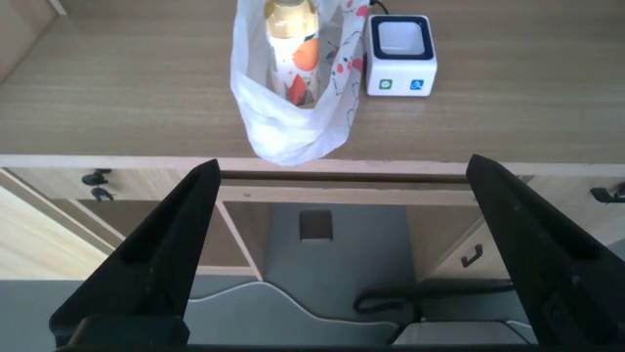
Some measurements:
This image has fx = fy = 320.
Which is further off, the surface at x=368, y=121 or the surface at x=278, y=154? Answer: The surface at x=368, y=121.
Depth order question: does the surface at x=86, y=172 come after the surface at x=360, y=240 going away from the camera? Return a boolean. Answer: False
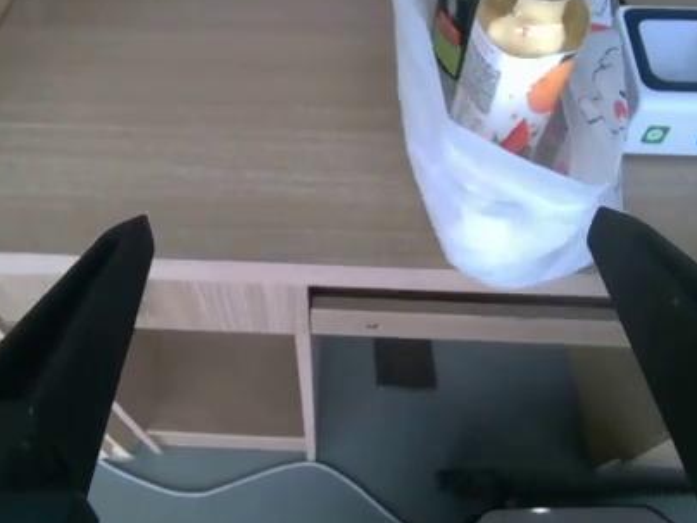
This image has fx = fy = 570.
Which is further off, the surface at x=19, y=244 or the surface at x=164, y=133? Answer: The surface at x=164, y=133.
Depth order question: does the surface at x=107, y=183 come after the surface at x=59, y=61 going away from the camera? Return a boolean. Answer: False
